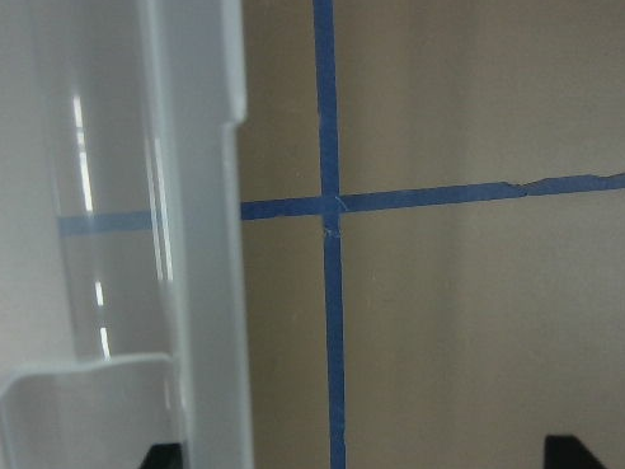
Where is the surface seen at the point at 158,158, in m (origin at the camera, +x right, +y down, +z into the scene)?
(-0.078, -0.039, 0.300)

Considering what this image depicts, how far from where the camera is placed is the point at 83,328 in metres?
0.32

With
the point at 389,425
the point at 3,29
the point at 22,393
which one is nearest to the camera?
the point at 3,29

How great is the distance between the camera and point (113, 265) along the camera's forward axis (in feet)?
1.02

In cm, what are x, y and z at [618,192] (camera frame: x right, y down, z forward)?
(18.3, -2.5, 34.8)

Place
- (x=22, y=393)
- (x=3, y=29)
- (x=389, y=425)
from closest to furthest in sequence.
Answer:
(x=3, y=29) < (x=22, y=393) < (x=389, y=425)

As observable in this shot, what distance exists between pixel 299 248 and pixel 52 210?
0.13 m

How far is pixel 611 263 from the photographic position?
0.36m

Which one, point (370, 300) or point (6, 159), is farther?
point (370, 300)

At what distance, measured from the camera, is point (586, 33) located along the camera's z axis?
316mm

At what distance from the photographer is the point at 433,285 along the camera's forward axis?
346mm

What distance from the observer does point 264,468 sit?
365mm

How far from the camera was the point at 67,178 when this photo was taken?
0.30m

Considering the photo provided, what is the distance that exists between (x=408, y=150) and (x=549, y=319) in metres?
0.15

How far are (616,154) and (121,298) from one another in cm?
29.3

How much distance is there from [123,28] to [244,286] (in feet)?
0.47

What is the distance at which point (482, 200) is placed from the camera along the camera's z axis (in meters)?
0.34

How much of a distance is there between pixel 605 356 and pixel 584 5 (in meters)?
0.22

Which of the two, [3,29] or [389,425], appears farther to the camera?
[389,425]

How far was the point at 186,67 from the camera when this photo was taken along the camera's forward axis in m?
0.29

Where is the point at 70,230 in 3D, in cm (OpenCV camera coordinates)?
(-12.4, -0.2, 30.4)

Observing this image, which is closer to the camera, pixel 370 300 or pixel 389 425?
pixel 370 300

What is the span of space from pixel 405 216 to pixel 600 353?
0.556 ft
